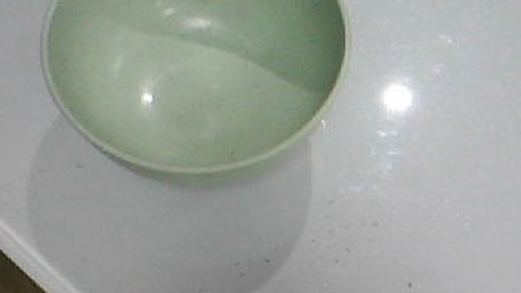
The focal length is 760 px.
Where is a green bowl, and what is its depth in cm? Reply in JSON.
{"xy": [194, 33], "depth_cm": 38.8}
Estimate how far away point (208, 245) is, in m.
0.35
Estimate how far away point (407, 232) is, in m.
0.36
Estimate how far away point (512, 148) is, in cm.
37.9
